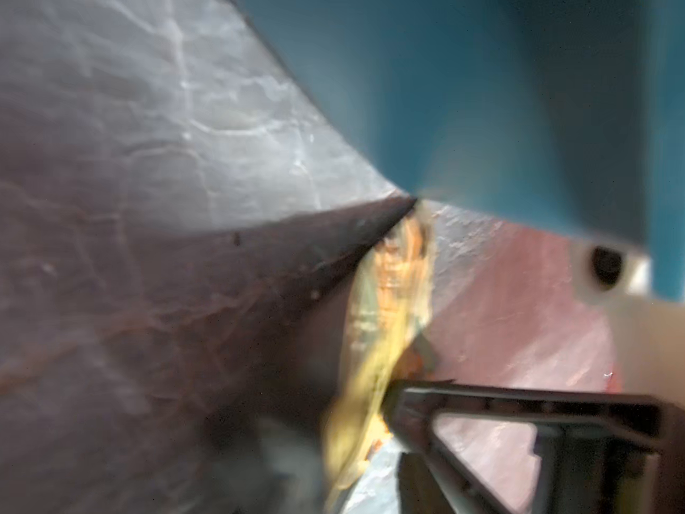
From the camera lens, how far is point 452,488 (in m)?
0.101

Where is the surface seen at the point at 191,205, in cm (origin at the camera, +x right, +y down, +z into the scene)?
(-2.8, -0.9, 6.7)

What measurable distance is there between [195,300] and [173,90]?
3.6cm

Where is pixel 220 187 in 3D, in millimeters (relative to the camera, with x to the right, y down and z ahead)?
(-24, -13, 70)

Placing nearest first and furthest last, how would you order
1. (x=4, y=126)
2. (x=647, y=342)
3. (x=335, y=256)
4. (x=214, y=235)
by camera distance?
(x=4, y=126) → (x=214, y=235) → (x=335, y=256) → (x=647, y=342)

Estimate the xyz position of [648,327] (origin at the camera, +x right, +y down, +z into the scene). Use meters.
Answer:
(0.114, 0.025, 0.131)

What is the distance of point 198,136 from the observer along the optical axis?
65 millimetres

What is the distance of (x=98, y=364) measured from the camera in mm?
62

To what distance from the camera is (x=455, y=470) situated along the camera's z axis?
10.3 cm

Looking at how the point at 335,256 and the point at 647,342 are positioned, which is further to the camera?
the point at 647,342

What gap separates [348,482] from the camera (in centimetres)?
11.3

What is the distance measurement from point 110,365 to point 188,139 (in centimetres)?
4.0

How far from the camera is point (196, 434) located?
77mm

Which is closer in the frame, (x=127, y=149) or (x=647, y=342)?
(x=127, y=149)

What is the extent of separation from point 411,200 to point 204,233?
0.209ft

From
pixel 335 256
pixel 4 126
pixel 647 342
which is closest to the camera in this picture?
pixel 4 126

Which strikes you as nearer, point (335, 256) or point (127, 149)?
point (127, 149)

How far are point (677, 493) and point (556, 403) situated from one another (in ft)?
0.108

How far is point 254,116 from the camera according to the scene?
72 millimetres

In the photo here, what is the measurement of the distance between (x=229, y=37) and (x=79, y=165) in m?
0.033

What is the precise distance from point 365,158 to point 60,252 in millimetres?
62

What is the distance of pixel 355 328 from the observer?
0.100m

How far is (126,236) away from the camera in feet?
0.200
